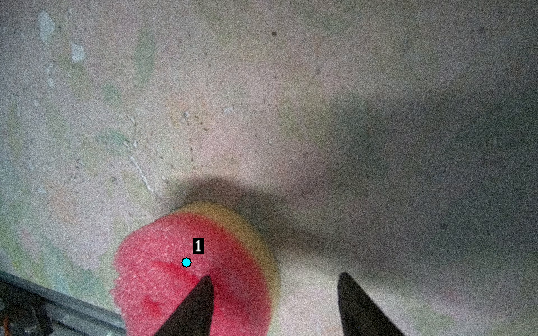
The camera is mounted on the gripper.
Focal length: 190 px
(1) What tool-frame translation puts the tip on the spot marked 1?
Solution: 4.4 cm left / 0.6 cm up / 0.8 cm forward
